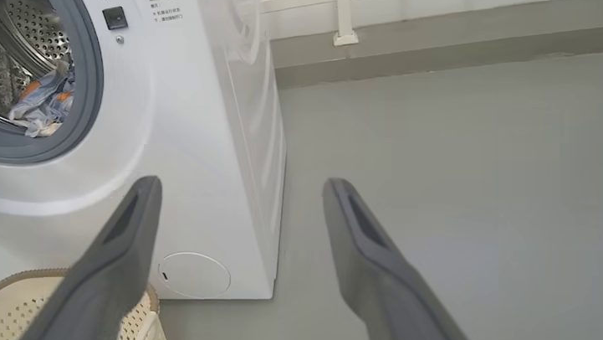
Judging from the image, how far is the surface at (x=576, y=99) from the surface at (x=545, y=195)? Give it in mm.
My estimate is 368 millimeters.
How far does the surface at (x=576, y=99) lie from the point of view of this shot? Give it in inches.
It's about 39.6 inches away.
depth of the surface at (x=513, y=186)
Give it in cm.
79.9 centimeters, roughly.
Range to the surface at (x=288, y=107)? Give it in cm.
114.5 centimeters, roughly.
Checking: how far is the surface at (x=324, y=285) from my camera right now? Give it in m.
Depth: 0.654 meters.
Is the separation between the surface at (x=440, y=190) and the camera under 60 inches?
yes
